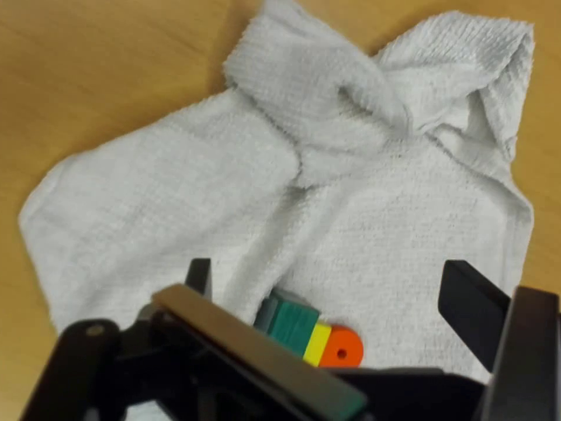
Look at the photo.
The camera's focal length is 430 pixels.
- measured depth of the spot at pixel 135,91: 26.5 cm
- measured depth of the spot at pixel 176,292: 11.5 cm
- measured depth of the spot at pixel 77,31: 25.2 cm
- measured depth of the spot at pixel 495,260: 34.9 cm
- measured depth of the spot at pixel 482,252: 34.5 cm
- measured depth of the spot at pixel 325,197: 30.2 cm
